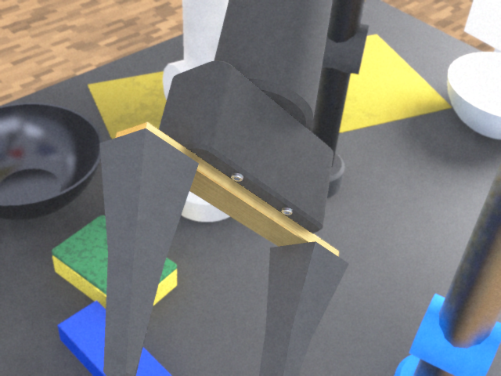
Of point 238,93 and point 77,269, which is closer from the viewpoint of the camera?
point 238,93

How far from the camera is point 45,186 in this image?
2.667 ft

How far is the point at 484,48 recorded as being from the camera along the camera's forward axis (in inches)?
118.00

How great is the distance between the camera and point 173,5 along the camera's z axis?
308.3 cm

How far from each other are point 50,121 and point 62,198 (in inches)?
5.90

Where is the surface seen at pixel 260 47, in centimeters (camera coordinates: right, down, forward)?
(0.4, -6.3, 30.9)

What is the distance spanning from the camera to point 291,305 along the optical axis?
31.1 centimetres

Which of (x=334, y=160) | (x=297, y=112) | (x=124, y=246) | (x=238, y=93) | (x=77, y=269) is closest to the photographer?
(x=124, y=246)

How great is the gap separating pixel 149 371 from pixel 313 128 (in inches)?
12.79

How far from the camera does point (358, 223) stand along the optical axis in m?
0.810

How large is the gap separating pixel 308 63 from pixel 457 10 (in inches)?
124.43

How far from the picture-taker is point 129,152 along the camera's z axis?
0.838 feet

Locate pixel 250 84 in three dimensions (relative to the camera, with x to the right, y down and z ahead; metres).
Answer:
(0.000, -0.044, 0.295)

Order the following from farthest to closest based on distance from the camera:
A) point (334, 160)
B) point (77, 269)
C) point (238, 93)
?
point (334, 160), point (77, 269), point (238, 93)

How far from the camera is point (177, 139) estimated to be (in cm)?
27.8

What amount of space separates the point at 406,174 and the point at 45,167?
447 mm

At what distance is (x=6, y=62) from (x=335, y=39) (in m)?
2.238

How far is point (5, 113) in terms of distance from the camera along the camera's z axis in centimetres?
82.7

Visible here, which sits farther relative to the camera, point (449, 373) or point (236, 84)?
point (449, 373)

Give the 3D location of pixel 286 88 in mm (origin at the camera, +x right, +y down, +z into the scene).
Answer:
(16, -44, 303)

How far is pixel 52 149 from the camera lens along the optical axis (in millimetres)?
843

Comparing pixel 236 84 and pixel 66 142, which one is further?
pixel 66 142

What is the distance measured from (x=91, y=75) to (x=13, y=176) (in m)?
0.232
